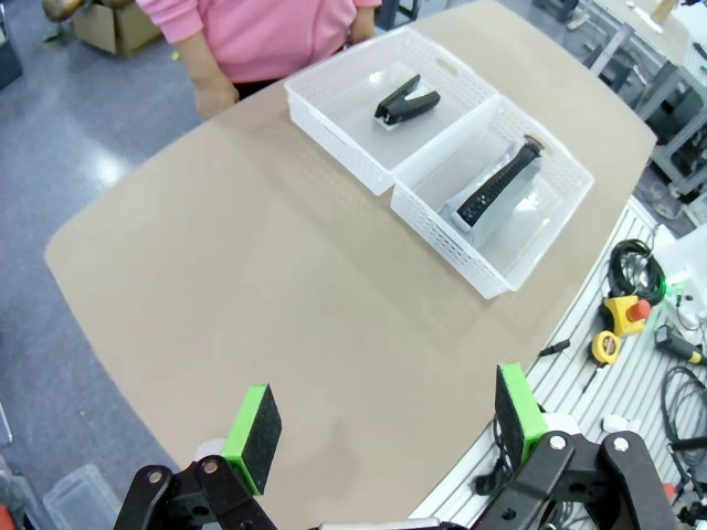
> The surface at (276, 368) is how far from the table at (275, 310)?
roughly 71 mm
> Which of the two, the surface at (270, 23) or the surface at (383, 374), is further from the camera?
the surface at (270, 23)
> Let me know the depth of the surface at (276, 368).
roughly 460 mm
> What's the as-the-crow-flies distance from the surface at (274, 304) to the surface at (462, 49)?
roughly 676 mm
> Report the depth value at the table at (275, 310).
roughly 486 mm
